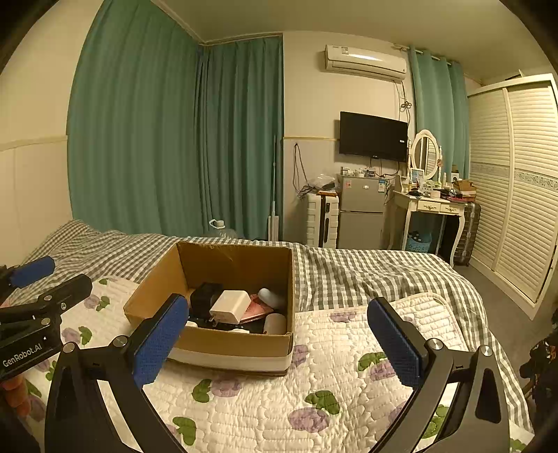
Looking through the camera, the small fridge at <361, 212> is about 1.75 m away.
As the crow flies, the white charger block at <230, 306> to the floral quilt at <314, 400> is 0.18 m.
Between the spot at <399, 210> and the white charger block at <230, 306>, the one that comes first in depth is the white charger block at <230, 306>.
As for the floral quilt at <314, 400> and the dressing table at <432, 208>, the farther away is the dressing table.
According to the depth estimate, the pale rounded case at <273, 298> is 0.36 m from the camera.
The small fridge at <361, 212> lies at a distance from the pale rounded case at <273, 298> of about 1.59 m.
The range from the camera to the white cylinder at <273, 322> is 0.31 m.
